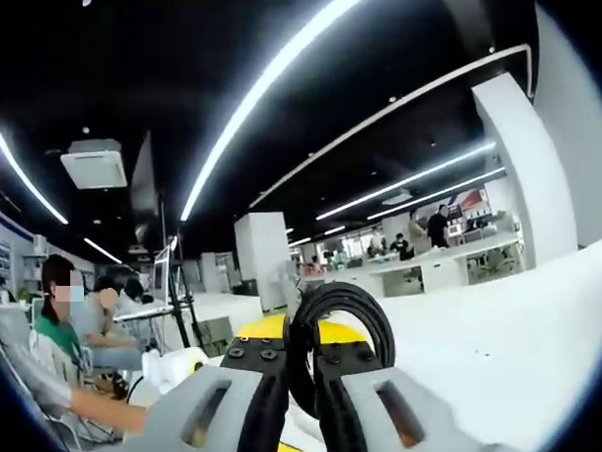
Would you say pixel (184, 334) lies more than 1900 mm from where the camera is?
nope
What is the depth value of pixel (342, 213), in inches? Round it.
203 in
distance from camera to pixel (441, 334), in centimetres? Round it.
40 cm
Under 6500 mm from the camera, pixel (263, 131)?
yep
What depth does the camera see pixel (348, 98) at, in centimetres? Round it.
216 cm
